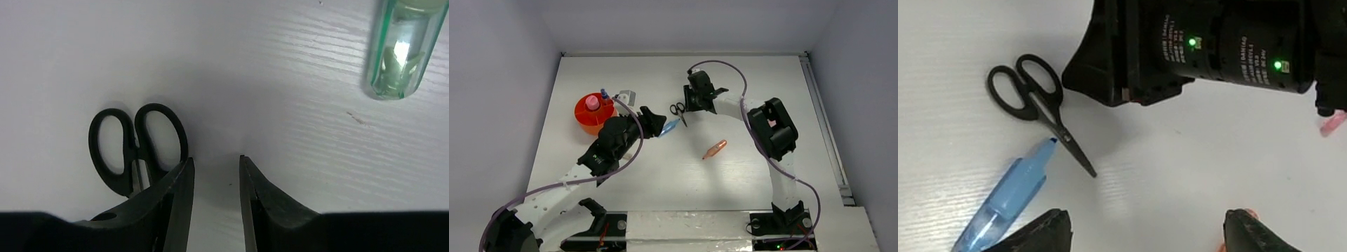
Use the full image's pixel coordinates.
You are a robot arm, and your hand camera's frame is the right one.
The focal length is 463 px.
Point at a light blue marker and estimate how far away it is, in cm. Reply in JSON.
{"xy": [1008, 200], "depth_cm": 31.9}
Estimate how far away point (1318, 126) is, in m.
0.563
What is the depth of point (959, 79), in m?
0.346
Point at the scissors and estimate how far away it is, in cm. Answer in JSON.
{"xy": [1051, 114], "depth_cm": 37.5}
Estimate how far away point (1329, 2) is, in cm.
23.0
